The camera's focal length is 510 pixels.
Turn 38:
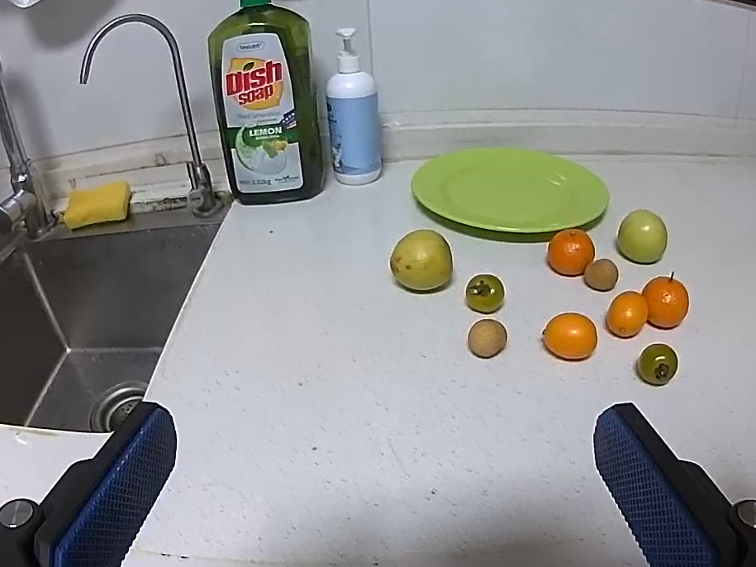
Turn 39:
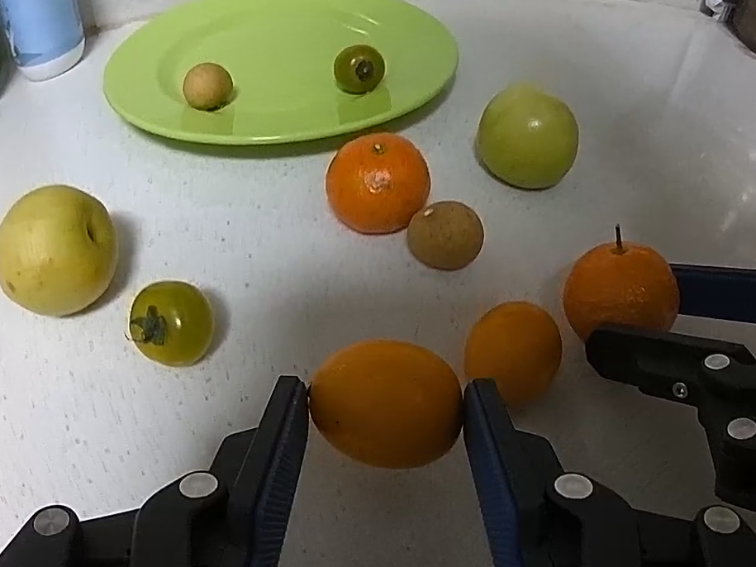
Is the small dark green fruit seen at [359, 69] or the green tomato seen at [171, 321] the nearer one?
green tomato
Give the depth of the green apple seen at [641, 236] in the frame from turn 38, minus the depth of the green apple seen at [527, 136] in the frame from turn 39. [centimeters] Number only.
20.5
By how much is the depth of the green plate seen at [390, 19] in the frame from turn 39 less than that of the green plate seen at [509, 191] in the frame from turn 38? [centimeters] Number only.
23.4
